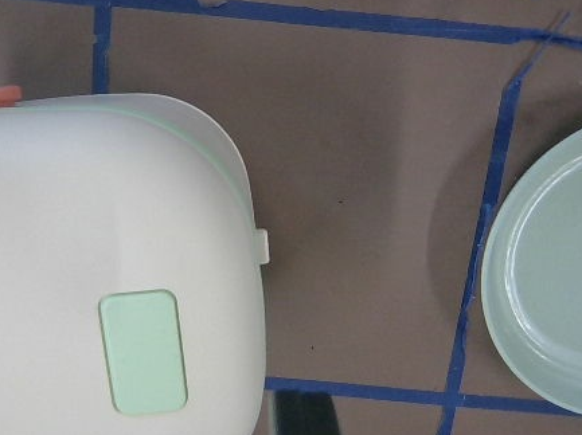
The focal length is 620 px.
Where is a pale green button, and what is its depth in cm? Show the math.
Location: (139, 320)
Endpoints: (106, 357), (181, 348)
Size in pixels = sqrt((181 - 106)^2 + (357 - 348)^2) = 76 px
Actual size ≈ 2.5 cm
Distance from the camera = focal length * actual size / size in pixels = 620 * 2.5 / 76 = 20.4 cm
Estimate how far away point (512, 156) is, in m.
0.382
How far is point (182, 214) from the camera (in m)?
0.207
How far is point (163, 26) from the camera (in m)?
0.363
